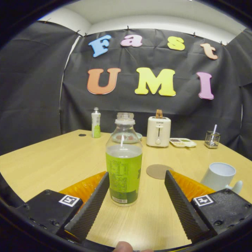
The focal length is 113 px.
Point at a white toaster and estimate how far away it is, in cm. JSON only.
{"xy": [158, 131], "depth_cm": 56.6}
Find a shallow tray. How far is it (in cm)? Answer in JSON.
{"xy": [183, 142], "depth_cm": 62.7}
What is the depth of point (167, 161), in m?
0.419
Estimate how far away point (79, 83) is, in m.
0.840
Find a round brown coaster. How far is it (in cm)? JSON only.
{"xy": [158, 171], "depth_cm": 33.6}
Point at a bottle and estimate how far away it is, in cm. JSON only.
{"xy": [123, 162], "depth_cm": 15.0}
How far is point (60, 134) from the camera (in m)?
0.851
